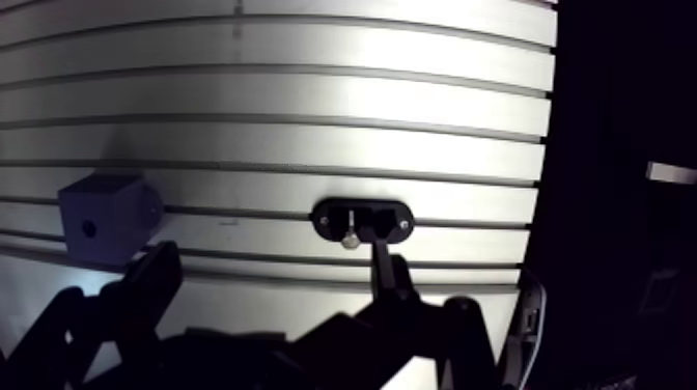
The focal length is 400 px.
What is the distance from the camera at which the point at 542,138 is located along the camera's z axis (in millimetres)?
401

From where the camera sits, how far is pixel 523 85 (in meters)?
0.369

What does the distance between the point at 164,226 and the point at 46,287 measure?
9.04 inches

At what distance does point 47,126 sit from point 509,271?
582 millimetres

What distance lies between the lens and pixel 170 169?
1.284ft

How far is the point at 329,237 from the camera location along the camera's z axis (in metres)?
0.406

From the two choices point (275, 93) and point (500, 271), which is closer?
point (275, 93)

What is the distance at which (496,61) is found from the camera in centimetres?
36.2

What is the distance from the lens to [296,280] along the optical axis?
0.433m

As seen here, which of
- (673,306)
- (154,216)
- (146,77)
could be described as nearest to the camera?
(146,77)

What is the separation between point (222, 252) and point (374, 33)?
0.282 m

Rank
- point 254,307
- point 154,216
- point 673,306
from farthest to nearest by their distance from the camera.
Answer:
point 673,306 > point 254,307 > point 154,216

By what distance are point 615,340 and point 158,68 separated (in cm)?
222.1

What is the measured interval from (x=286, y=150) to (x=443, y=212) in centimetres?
17.4

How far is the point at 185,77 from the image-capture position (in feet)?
1.185

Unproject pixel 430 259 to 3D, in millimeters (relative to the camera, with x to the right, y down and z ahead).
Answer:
(95, 59, 427)

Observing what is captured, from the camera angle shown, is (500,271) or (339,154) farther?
(500,271)

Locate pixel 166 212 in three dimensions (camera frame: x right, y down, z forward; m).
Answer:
(-0.196, 0.007, 0.408)

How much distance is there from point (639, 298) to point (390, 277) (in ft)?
6.909

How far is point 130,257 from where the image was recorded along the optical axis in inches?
14.33

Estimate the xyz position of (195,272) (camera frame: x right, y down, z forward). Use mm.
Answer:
(-172, 77, 432)

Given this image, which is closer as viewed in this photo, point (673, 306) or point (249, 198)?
point (249, 198)

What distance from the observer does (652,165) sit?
1.348 m
